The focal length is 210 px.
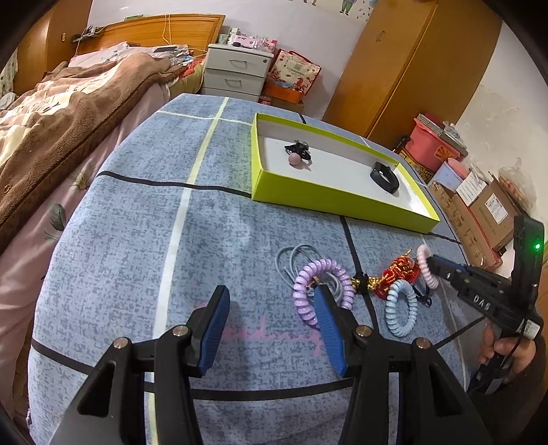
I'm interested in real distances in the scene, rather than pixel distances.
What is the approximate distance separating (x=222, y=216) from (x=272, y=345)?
10.6 cm

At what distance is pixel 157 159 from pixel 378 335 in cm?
23.5

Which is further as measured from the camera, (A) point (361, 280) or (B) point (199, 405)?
(A) point (361, 280)

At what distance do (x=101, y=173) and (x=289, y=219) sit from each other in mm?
192

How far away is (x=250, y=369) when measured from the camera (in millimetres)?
106

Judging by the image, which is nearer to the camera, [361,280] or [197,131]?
[361,280]

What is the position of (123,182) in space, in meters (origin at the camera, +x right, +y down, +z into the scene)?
(-0.135, -0.049, 0.154)

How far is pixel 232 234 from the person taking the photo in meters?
0.162

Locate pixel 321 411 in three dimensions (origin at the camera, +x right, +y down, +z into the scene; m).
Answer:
(0.032, 0.109, 0.094)

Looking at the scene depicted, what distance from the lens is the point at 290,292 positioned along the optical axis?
0.148m

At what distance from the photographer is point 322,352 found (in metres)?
0.124

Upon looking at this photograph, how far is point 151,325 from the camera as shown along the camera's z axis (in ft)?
0.335

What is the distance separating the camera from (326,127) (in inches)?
14.91

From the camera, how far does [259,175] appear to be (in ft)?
0.563

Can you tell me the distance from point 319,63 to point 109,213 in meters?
1.857

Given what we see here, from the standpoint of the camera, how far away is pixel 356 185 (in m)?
0.269

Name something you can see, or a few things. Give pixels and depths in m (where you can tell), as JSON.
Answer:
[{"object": "pink bead", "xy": [294, 160], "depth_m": 0.239}, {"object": "brown blanket", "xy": [68, 102]}, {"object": "light-blue coil tie", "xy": [400, 308]}, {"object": "pale-pink coil tie", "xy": [423, 260]}, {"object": "purple coil tie", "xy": [308, 291]}, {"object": "grey cord", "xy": [294, 256]}]

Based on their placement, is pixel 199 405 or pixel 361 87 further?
pixel 361 87
